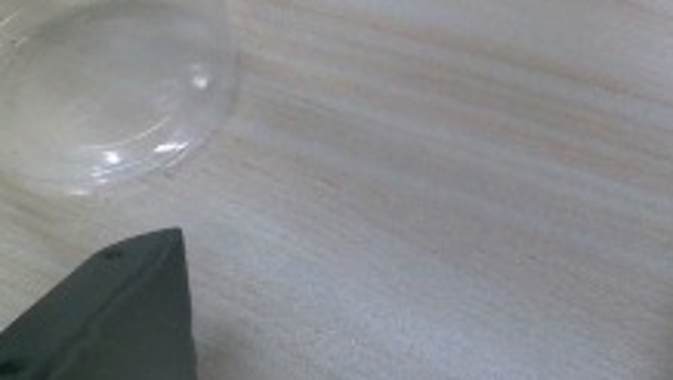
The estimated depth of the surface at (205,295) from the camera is 112 mm.
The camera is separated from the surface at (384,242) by 114 mm.
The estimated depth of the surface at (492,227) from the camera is 113 mm.
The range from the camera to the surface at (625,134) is 121 mm.
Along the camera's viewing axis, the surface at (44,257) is 118 mm out.
